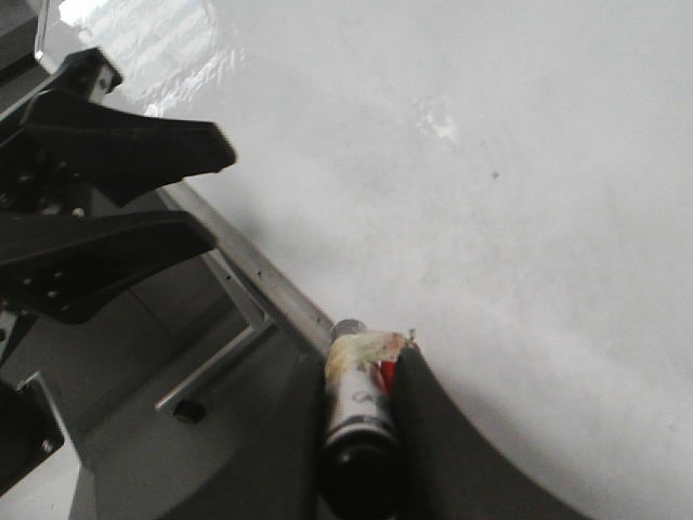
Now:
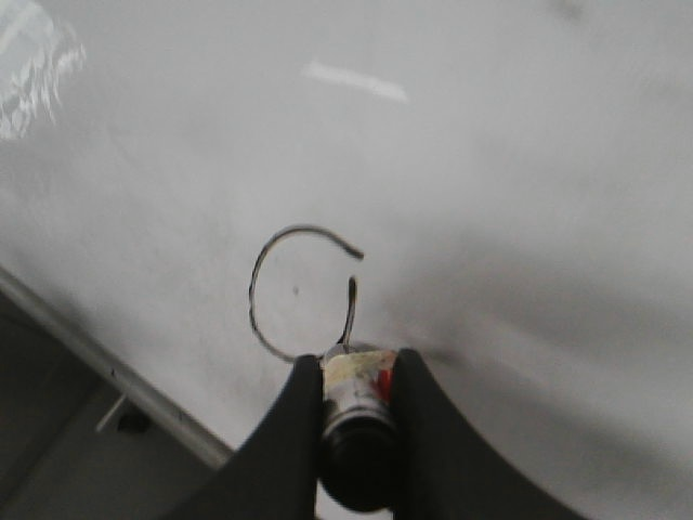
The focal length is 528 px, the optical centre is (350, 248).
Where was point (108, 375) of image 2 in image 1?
[254, 275]
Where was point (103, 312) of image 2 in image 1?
[269, 210]
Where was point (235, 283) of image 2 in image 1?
[425, 172]
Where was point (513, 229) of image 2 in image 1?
out of view
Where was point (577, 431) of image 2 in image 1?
out of view
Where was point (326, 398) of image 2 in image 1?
on the gripper
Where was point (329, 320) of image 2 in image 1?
[526, 206]
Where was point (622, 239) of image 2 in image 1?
out of view
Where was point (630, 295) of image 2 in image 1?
out of view
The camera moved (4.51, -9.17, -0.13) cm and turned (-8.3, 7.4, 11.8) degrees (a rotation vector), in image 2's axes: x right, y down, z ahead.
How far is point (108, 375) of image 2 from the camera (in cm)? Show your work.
In image 1: (254, 275)
Lens distortion: small
With the camera's turn undone = (254, 275) rotated by (8.3, -7.4, -11.8) degrees = (182, 225)
Disparity in y = 225 − 375 = -150 px
Pixels from centre = 225 − 248 = -23 px
Depth = (focal length × move down − pixels from centre × move ahead) ÷ disparity = (528 × (-9.17) − (-23) × (-0.13)) ÷ (-150) = (-4841.76 − 2.99) ÷ (-150) = -4844.75 ÷ (-150) = 32.3 cm
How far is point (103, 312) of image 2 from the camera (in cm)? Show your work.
In image 1: (269, 210)
Lens distortion: small
With the camera's turn undone = (269, 210) rotated by (8.3, -7.4, -11.8) degrees = (181, 156)
Disparity in y = 156 − 312 = -156 px
Pixels from centre = 156 − 248 = -92 px
Depth = (focal length × move down − pixels from centre × move ahead) ÷ disparity = (528 × (-9.17) − (-92) × (-0.13)) ÷ (-156) = (-4841.76 − 11.96) ÷ (-156) = -4853.72 ÷ (-156) = 31.1 cm
